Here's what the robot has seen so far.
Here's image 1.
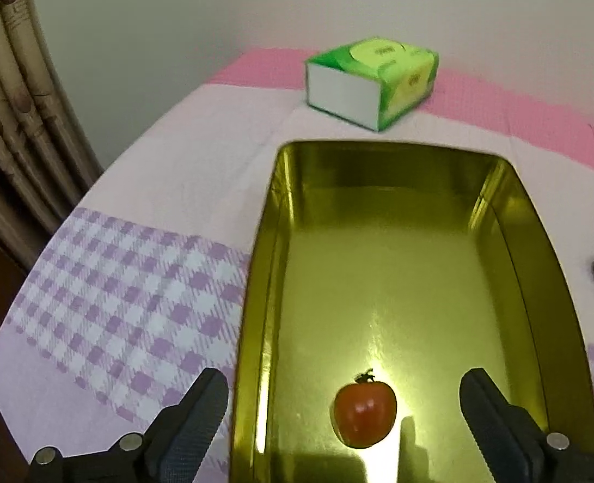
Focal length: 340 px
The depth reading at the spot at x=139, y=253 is 24.8 cm.
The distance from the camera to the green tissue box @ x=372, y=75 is 28.3 cm.
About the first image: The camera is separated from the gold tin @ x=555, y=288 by 15.2 cm.
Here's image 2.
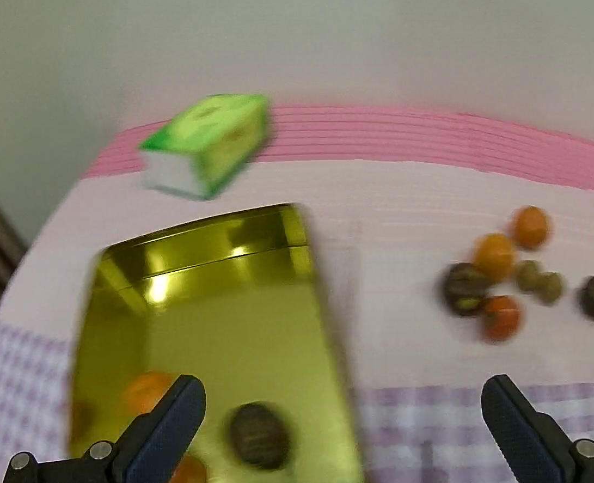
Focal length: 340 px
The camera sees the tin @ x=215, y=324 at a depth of 23.9 cm.
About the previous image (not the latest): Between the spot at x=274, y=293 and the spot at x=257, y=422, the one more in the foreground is the spot at x=257, y=422.
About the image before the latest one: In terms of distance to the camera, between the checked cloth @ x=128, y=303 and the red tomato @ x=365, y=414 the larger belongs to the checked cloth.
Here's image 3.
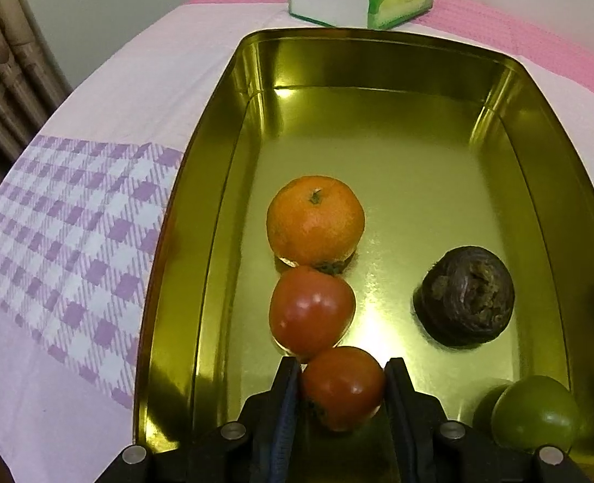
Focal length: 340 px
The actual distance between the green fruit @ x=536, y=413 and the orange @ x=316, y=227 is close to 10.8 cm.
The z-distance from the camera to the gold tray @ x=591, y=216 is 10.6 cm.
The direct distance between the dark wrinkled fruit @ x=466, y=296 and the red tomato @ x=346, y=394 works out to 6.0 cm.
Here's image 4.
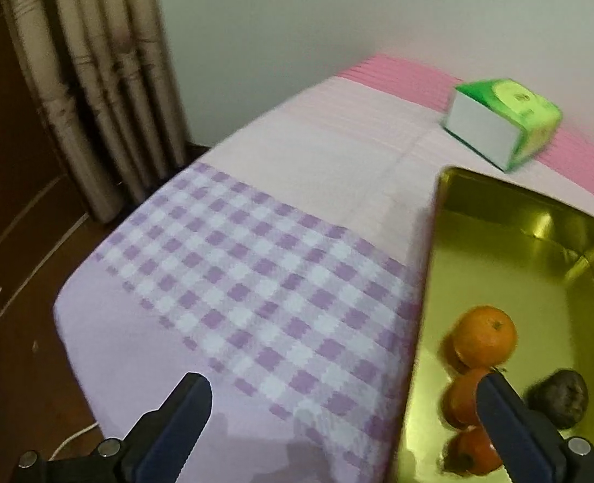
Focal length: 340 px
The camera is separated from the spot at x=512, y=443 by 6.5 cm.
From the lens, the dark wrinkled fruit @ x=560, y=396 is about 14.0 cm away.
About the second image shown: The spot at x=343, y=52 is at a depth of 40.6 cm.
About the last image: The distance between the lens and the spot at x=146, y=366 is 19.9 cm.
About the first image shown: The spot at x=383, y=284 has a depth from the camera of 21.0 cm.
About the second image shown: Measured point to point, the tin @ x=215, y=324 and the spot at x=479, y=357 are 19.0 cm apart.
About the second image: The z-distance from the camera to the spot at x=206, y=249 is 26.9 cm.
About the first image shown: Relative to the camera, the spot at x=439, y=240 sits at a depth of 22.8 cm.
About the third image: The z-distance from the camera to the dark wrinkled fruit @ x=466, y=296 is 11.6 cm.
